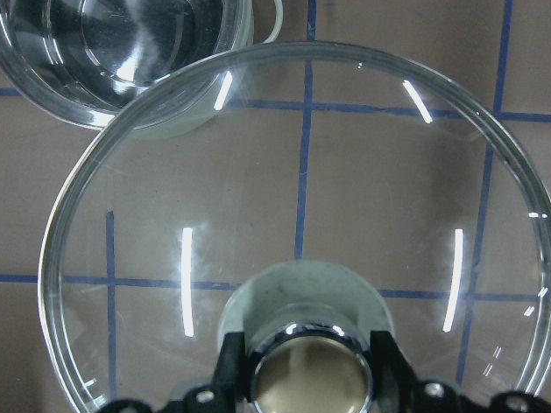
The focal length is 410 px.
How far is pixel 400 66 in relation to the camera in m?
0.173

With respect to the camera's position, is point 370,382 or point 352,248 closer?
point 370,382

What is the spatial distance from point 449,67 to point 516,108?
9.9 centimetres

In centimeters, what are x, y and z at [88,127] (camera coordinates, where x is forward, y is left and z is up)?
(36.3, 16.6, 7.1)

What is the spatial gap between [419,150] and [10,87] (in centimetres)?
50.9

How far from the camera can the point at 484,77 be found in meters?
0.498

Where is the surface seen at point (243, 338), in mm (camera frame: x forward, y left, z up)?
(150, 12, -49)

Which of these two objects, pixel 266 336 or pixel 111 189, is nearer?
pixel 266 336

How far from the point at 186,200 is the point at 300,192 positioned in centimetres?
14.6

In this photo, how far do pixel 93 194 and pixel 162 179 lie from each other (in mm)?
89

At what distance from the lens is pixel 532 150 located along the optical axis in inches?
20.12

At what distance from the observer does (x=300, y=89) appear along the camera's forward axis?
498 mm

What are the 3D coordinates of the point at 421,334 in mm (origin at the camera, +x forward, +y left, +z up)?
(545, -197, -173)

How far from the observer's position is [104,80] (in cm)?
45.3

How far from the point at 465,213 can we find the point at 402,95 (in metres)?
0.172

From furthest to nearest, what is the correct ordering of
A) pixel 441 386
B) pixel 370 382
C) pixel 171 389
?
pixel 171 389 > pixel 370 382 > pixel 441 386

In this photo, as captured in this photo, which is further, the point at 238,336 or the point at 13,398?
the point at 13,398

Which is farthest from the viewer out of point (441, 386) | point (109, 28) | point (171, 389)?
point (171, 389)

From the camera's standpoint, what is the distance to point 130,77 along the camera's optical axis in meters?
0.459

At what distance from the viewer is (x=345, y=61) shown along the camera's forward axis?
0.576ft

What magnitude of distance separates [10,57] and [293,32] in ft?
0.974

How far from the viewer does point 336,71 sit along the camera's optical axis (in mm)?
496

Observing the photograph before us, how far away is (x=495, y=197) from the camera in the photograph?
1.704 ft
